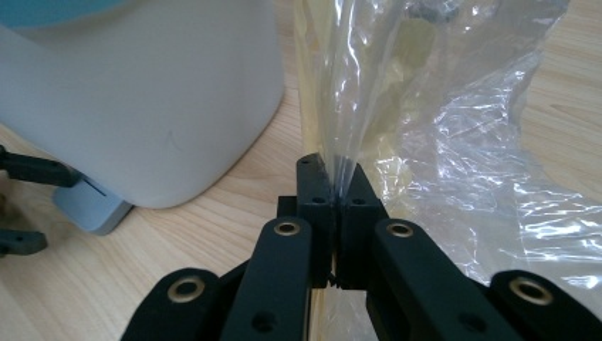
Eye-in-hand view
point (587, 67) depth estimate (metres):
0.25
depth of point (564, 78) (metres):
0.25
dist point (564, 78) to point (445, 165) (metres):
0.14
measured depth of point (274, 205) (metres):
0.22
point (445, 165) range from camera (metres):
0.21
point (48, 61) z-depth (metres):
0.12
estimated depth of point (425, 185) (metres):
0.21
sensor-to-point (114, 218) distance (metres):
0.23
